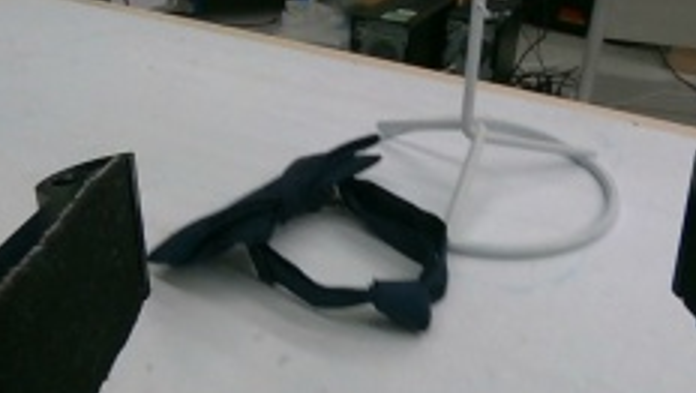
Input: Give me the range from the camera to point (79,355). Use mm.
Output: 78 mm.
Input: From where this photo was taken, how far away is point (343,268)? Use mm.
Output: 270 mm.
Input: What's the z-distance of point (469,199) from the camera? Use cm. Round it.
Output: 32 cm.
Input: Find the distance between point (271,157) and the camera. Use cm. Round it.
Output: 34 cm.
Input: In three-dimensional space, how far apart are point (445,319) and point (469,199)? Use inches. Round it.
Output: 4 in.
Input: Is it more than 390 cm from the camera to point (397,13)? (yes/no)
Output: No.
